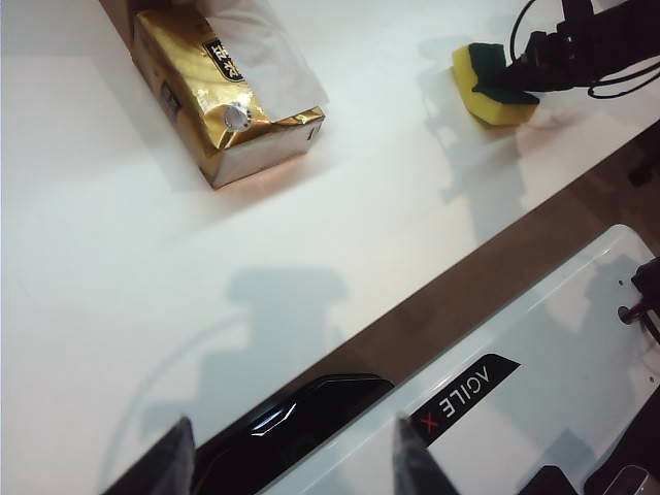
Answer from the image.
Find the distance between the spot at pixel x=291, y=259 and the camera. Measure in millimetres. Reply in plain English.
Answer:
The spot at pixel x=291, y=259 lies at roughly 394 mm from the camera.
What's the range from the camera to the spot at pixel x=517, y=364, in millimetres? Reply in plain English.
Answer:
From the lens, the spot at pixel x=517, y=364 is about 437 mm away.
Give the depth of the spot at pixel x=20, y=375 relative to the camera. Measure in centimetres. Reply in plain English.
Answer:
Relative to the camera, the spot at pixel x=20, y=375 sits at a depth of 30.2 cm.
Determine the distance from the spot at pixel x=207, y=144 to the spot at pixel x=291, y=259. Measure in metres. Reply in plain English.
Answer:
The spot at pixel x=207, y=144 and the spot at pixel x=291, y=259 are 0.113 m apart.
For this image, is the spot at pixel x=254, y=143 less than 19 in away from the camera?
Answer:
yes
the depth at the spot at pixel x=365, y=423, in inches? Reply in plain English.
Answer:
The spot at pixel x=365, y=423 appears at a camera distance of 14.7 in.
